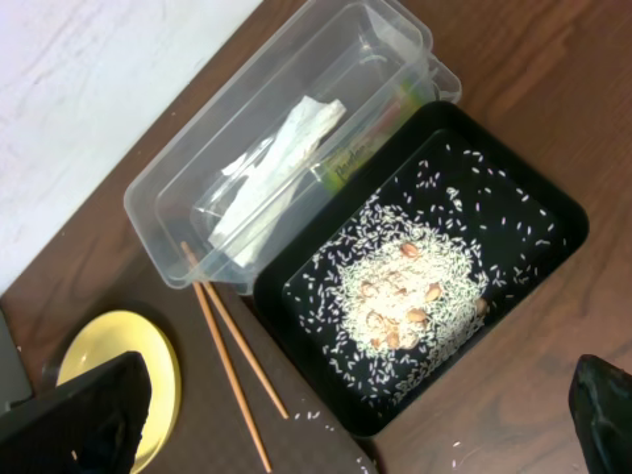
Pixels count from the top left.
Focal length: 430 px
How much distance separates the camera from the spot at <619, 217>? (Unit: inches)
About 13.2 in from the camera.

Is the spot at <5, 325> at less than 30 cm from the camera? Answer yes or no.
No.

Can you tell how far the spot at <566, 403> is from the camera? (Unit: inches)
12.9 in from the camera.

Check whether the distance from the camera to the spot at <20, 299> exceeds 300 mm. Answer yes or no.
Yes.

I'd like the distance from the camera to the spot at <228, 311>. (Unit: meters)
It's about 0.486 m away.

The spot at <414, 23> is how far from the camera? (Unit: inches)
Somewhere near 14.2 in.

